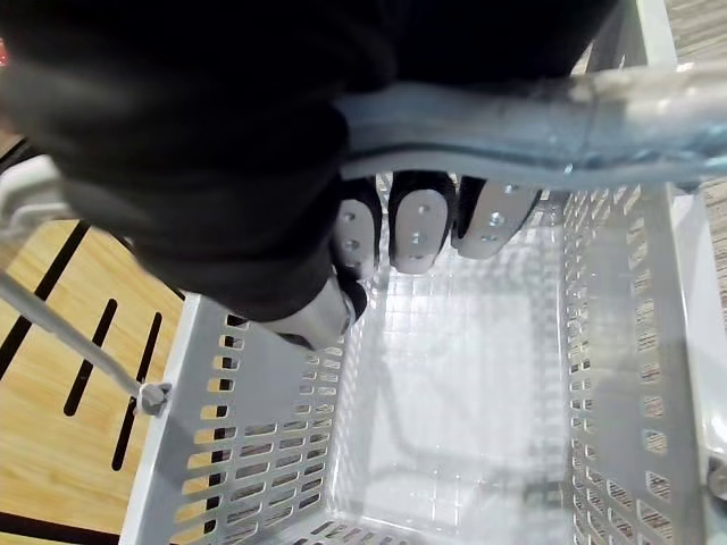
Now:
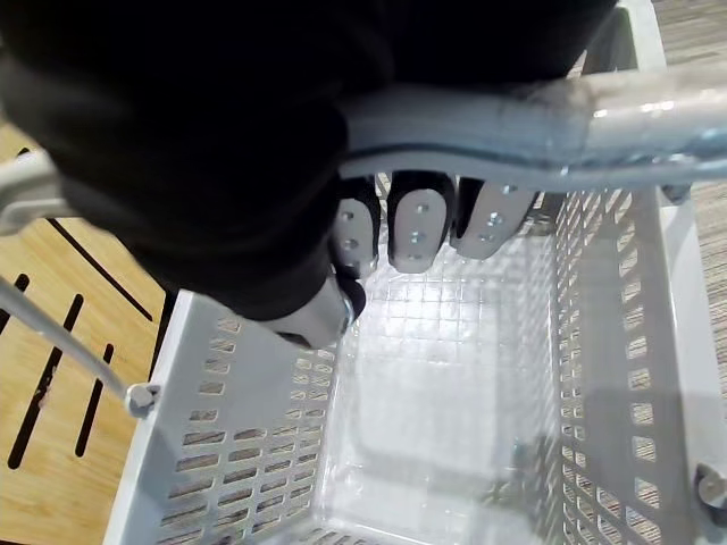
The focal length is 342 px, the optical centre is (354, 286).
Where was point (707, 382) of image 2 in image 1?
out of view
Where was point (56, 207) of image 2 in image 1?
on the gripper
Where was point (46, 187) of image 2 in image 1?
on the gripper
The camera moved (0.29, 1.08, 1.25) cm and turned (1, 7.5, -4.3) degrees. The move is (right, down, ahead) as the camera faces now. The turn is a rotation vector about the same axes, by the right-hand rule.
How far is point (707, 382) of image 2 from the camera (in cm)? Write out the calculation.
Same point in image 1: out of view, so can't triangulate
Depth by eye ≈ 11.5 cm
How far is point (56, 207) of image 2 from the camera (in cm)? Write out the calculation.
Same point in image 1: it moves with the camera, so can't triangulate
Depth by eye ≈ 6.9 cm
